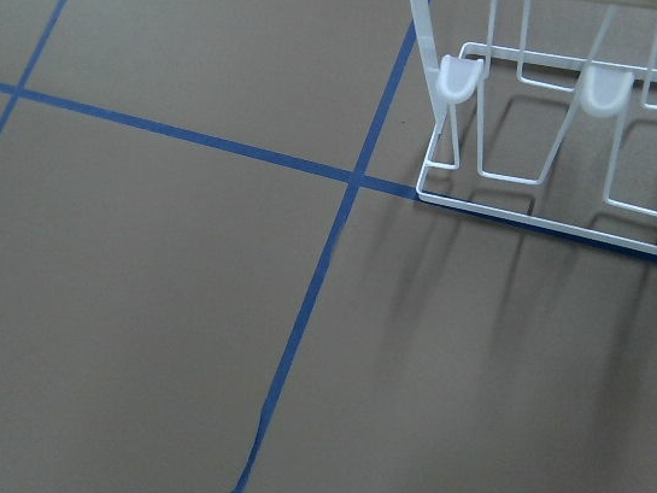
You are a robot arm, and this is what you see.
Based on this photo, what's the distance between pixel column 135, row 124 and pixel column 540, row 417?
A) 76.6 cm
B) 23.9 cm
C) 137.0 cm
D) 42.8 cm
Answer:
D) 42.8 cm
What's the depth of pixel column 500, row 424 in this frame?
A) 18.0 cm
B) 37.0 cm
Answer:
B) 37.0 cm
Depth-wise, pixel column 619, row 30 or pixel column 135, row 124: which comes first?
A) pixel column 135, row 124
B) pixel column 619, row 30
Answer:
B) pixel column 619, row 30
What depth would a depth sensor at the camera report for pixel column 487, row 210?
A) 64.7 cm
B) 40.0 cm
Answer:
B) 40.0 cm
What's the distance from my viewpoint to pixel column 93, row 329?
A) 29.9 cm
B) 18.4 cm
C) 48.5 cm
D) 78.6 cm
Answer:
C) 48.5 cm
